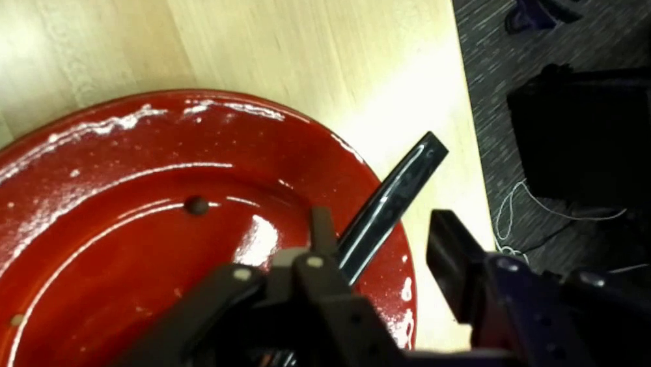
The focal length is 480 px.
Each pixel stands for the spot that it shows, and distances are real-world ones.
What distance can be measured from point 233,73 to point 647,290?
303.1cm

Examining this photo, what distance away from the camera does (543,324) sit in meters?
0.10

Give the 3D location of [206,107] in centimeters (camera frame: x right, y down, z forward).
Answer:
(-5.0, -3.1, 19.7)

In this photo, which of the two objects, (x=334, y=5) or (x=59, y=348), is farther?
(x=334, y=5)

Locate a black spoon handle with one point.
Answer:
(389,204)

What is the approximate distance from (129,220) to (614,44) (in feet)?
8.84

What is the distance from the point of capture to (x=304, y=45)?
248 mm

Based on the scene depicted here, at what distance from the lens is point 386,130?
286 mm

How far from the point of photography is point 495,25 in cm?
184.4

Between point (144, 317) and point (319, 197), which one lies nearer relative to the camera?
point (144, 317)

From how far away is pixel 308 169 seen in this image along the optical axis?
0.768 feet

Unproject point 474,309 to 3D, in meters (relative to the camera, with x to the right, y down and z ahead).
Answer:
(0.042, 0.036, 0.139)

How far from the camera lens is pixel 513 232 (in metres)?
2.07

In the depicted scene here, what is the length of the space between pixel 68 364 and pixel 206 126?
119 mm

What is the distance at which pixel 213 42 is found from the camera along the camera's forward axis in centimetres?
22.1

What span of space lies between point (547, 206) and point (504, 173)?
37.2 cm

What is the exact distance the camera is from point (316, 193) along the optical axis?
24.2cm

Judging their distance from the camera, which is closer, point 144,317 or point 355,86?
point 144,317
